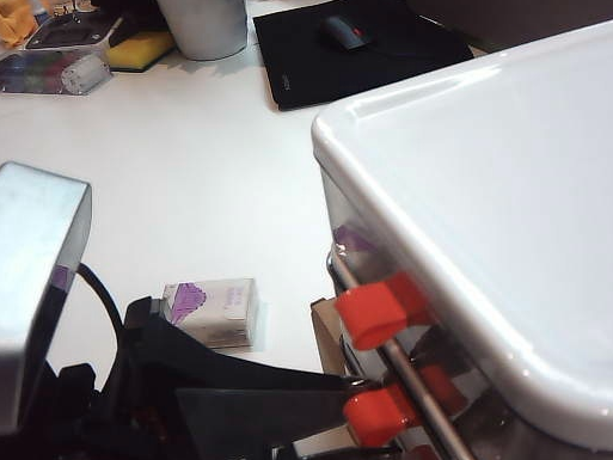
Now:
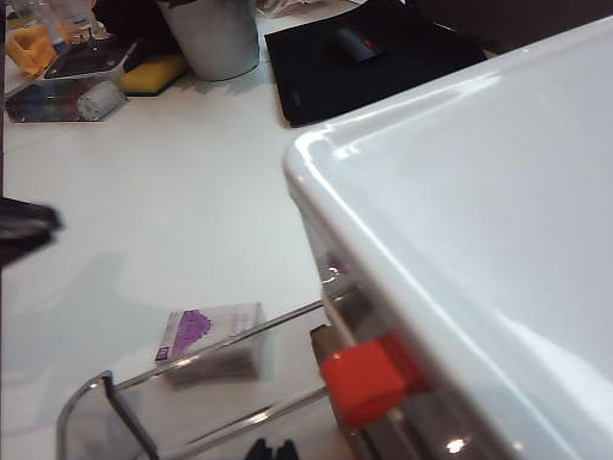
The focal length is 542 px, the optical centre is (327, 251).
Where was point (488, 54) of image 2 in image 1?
[475, 52]
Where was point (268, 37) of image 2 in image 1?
[256, 20]
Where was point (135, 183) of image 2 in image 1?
[123, 158]
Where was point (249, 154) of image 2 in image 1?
[238, 135]
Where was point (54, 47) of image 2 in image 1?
[35, 17]
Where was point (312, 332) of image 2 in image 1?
[312, 304]
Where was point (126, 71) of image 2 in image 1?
[111, 45]
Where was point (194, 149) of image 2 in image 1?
[182, 128]
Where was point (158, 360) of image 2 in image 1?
hidden
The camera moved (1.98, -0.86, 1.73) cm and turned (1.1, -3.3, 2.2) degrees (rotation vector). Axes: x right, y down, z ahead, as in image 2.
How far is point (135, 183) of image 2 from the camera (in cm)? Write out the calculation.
In image 1: (123, 158)
Lens distortion: small
With the camera's turn undone = (123, 158) rotated by (-1.1, 3.3, -2.2) degrees = (155, 178)
Parallax in x = 155 - 135 = 20 px
Pixels from centre = 155 - 327 = -172 px
Depth = (focal length * move right - pixels from centre * move ahead) / parallax = (542 * 1.98 - (-172) * 1.73) / 20 = (1073.16 - (-297.56)) / 20 = 1370.72 / 20 = 68.5 cm
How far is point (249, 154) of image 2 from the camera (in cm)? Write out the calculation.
In image 1: (238, 135)
Lens distortion: small
With the camera's turn undone = (238, 135) rotated by (-1.1, 3.3, -2.2) degrees = (266, 150)
Parallax in x = 266 - 249 = 17 px
Pixels from centre = 266 - 327 = -61 px
Depth = (focal length * move right - pixels from centre * move ahead) / parallax = (542 * 1.98 - (-61) * 1.73) / 17 = (1073.16 - (-105.53)) / 17 = 1178.69 / 17 = 69.3 cm
